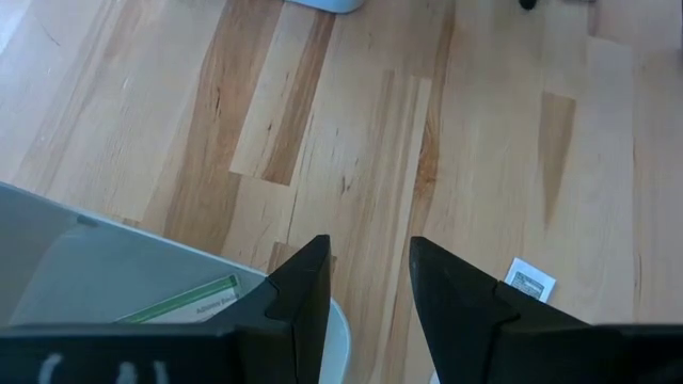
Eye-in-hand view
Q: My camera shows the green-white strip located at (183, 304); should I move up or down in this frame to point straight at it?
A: down
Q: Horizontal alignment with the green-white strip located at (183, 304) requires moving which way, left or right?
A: left
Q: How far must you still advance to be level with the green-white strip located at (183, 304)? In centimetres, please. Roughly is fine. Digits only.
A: 8
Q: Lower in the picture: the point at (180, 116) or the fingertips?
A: the fingertips
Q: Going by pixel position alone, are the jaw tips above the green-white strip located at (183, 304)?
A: yes
